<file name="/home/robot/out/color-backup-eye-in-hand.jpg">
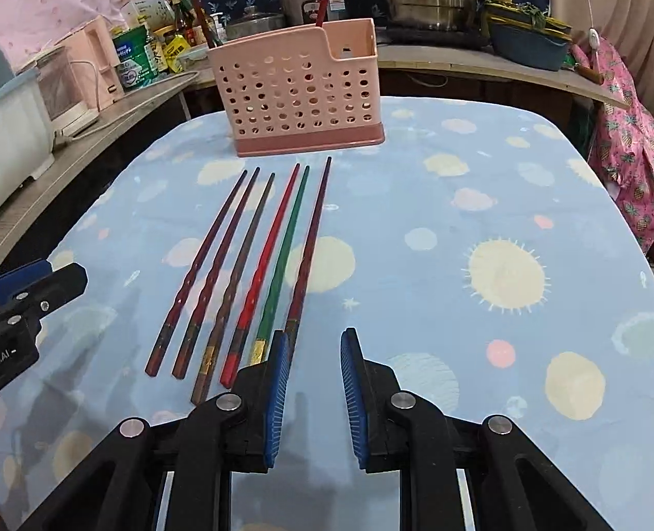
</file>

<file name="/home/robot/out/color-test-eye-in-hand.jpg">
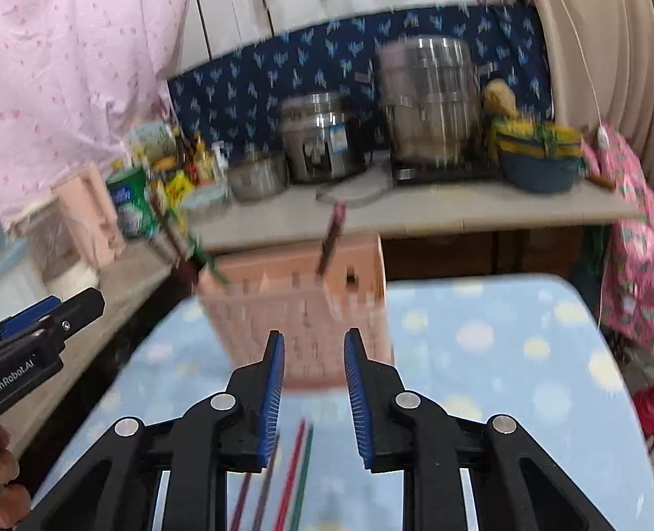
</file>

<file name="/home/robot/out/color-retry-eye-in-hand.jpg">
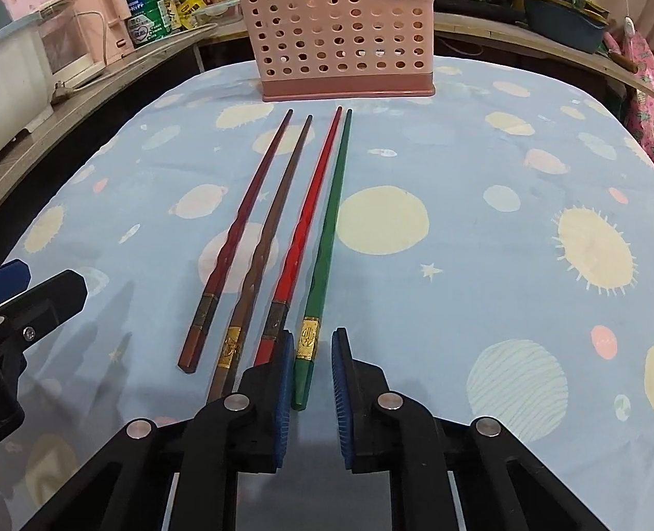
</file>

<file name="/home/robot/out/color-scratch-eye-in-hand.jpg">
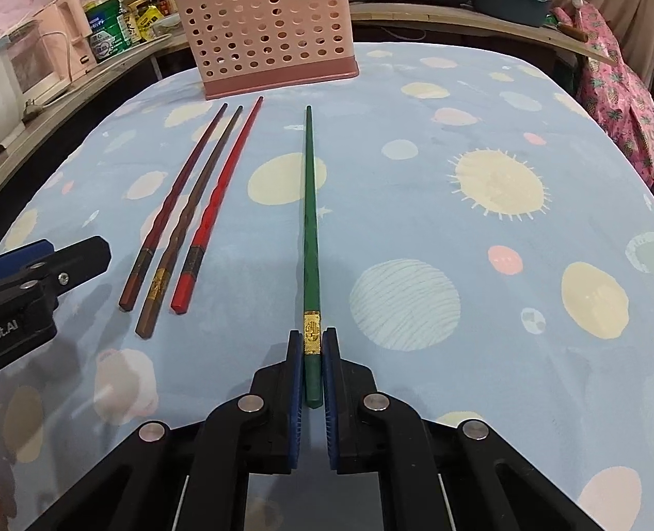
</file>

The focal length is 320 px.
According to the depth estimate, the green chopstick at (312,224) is 16.8 centimeters from the camera.
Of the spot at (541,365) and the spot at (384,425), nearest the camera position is the spot at (384,425).
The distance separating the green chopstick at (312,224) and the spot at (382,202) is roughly 4.2 centimeters.
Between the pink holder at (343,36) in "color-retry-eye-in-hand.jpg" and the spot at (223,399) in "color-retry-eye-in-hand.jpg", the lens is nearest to the spot at (223,399) in "color-retry-eye-in-hand.jpg".
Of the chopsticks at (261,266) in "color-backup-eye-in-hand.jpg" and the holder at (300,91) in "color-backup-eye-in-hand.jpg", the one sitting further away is the holder.
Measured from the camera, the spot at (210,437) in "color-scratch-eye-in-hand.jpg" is 6.1 centimeters away.
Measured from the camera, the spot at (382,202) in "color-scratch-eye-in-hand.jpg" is 17.6 centimeters away.
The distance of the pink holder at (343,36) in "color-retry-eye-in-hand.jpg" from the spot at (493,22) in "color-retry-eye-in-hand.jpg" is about 59.2 centimeters.
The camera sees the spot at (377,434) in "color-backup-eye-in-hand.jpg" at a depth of 7.0 centimeters.
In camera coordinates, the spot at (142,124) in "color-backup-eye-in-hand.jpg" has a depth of 56.5 centimeters.
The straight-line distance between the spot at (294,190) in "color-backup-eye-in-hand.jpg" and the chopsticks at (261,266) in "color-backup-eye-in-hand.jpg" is 10.1 centimeters.
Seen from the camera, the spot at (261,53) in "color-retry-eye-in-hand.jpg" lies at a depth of 26.8 centimeters.
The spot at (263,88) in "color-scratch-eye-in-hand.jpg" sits 31.3 centimeters from the camera.
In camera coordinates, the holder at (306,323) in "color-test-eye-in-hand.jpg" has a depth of 29.2 centimeters.
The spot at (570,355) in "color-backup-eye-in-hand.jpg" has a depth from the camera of 15.3 centimeters.
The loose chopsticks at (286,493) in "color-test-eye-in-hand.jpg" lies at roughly 23.2 centimeters from the camera.
